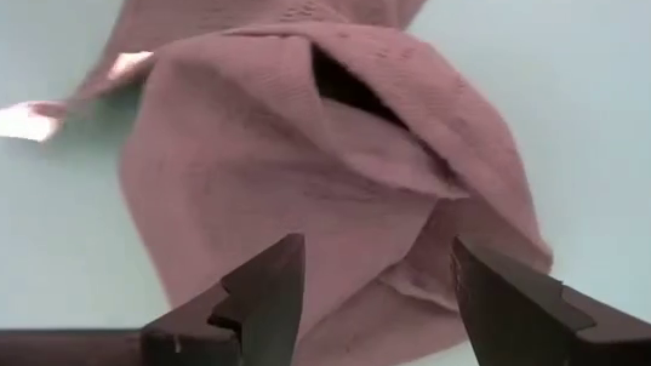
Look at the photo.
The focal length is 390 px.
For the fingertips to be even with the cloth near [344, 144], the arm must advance 3.3 inches.
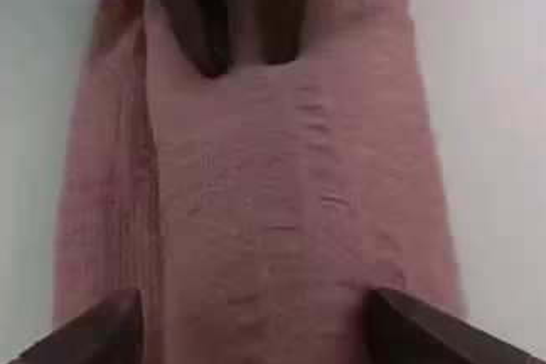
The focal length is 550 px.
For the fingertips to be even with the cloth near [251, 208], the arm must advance 0.6 inches.
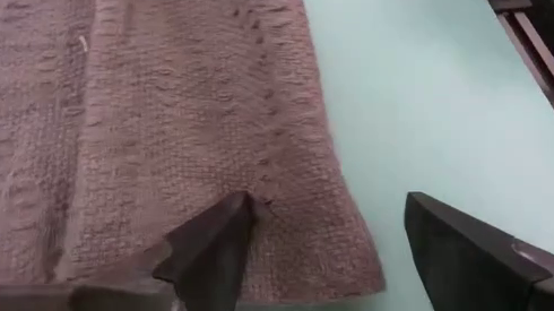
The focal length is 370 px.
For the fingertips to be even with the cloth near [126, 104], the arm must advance 0.6 inches.
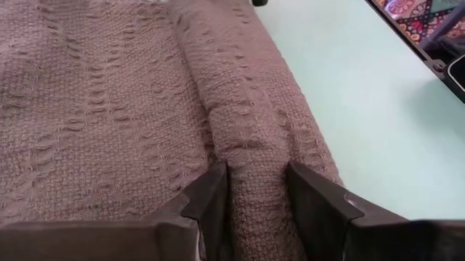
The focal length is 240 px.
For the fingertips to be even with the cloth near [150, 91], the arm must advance 1.8 inches.
